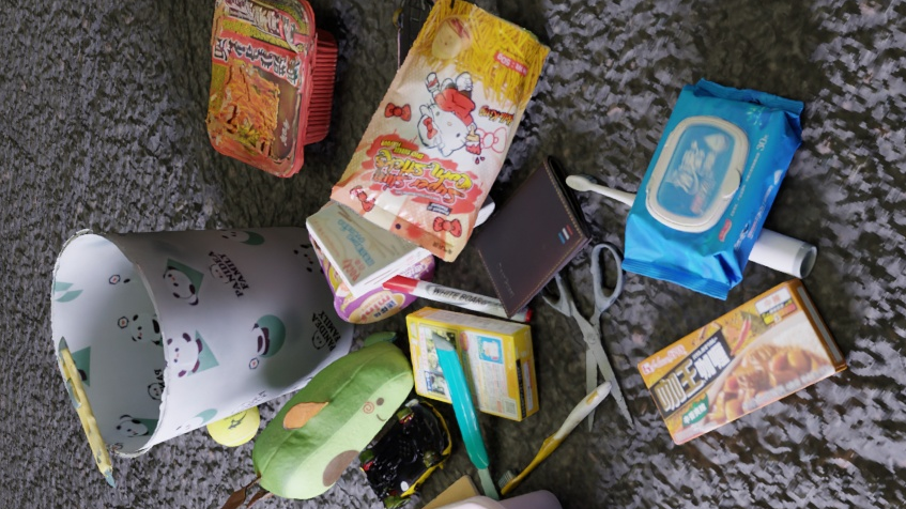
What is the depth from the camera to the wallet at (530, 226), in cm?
87.6
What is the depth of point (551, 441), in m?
0.897
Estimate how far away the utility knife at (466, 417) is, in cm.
94.5
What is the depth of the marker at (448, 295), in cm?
92.1
